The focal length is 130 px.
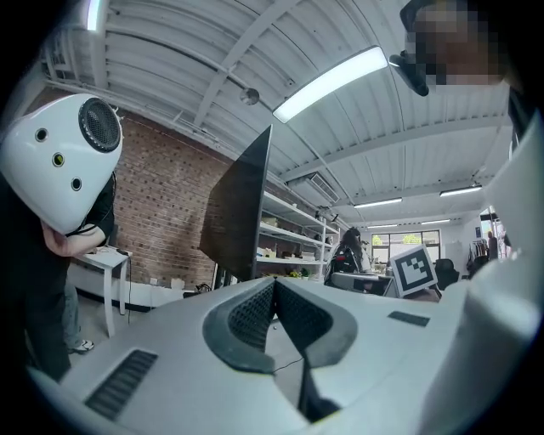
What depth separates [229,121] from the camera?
1679 mm

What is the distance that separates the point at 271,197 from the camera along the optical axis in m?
1.75

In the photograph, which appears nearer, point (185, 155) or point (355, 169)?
point (185, 155)

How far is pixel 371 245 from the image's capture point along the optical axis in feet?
16.46

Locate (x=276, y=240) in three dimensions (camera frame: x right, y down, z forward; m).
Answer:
(0.099, 0.496, 2.573)

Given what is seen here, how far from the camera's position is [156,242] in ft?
4.12

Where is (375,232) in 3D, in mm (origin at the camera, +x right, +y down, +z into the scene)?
(4762, 770, 4946)

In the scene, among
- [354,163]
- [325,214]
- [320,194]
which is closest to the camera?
[354,163]

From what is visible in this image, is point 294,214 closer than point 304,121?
No

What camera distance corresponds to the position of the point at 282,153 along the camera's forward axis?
2.26m

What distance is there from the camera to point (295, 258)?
2.18 meters

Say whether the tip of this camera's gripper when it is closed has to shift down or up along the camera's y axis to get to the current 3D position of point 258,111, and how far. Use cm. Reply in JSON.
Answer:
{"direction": "up", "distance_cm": 150.9}

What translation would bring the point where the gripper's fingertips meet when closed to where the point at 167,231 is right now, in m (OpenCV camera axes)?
(-1.330, 0.149, 1.255)

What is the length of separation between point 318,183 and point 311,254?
1428mm

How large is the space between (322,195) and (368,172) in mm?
1139

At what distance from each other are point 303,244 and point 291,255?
89.2 cm

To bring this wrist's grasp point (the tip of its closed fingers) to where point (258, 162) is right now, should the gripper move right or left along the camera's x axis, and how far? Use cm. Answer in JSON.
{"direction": "left", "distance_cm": 6.5}

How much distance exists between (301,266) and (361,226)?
3.75 m

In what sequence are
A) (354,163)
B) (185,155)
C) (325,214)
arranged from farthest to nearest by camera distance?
(325,214) → (354,163) → (185,155)

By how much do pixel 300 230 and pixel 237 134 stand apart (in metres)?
2.46

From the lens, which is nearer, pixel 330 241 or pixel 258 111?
pixel 258 111

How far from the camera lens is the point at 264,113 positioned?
1518 millimetres

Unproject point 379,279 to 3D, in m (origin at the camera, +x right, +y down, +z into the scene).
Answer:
(0.177, 0.105, 0.161)

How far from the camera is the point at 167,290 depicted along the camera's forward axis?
1234 mm

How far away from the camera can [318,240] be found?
2958 mm

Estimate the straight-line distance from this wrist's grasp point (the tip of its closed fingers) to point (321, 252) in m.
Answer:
2.72

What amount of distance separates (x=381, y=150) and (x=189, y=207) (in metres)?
2.90
